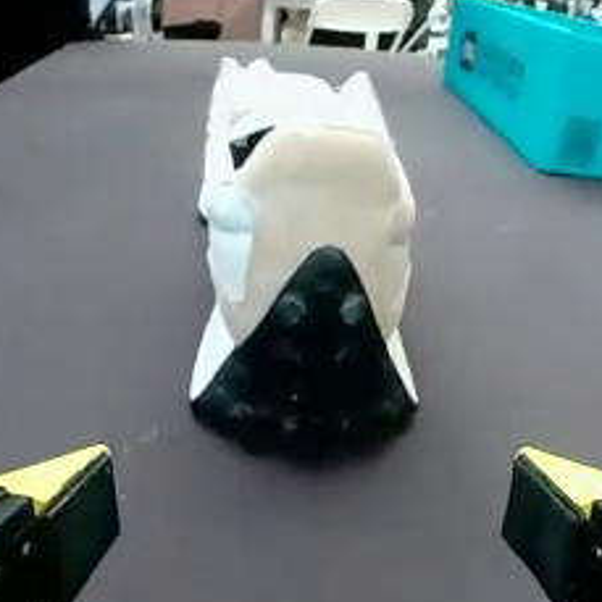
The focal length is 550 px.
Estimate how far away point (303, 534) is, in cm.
17.5
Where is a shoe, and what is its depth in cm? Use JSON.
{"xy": [308, 208], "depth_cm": 17.6}
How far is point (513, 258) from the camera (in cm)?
35.3
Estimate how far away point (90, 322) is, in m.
0.26
